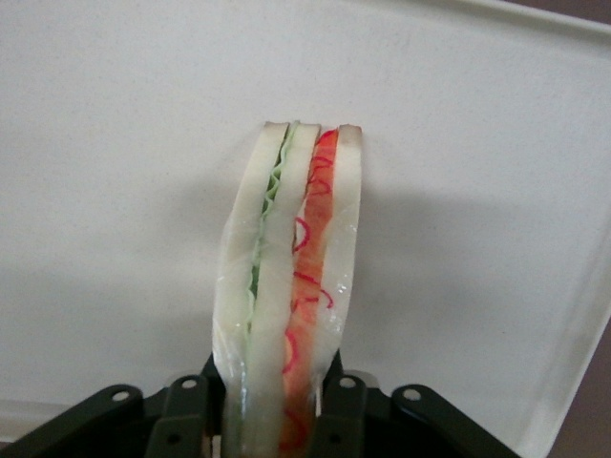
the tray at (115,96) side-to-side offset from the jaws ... Left 77 mm.
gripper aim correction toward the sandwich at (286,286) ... Right 5 mm, up 40 mm.
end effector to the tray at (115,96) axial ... 25 mm.
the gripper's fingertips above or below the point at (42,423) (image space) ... Above.
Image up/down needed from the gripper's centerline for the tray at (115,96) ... Up.
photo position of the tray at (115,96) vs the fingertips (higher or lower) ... Higher.
